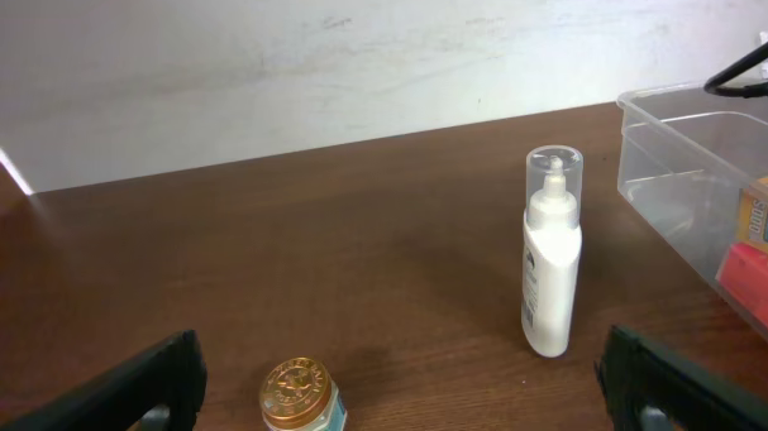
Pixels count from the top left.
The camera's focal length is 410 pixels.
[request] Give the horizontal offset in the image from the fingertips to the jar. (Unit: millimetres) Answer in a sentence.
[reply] My estimate is 57 mm left.
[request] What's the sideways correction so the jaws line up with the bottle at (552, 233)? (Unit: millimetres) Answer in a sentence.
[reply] I'd say 81 mm right.
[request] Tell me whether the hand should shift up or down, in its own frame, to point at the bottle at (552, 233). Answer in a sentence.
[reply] Shift down.
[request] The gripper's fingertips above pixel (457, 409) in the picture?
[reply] Yes.
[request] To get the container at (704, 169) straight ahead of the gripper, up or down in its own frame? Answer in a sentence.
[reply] Move the gripper down.
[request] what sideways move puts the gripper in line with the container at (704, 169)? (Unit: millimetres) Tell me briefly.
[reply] Probably 213 mm right.
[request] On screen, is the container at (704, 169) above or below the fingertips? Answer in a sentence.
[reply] In the shot, the container at (704, 169) is above the fingertips.
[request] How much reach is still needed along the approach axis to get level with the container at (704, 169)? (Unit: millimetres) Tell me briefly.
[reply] 201 mm forward.
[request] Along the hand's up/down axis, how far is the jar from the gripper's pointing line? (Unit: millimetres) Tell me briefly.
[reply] Just 117 mm down.
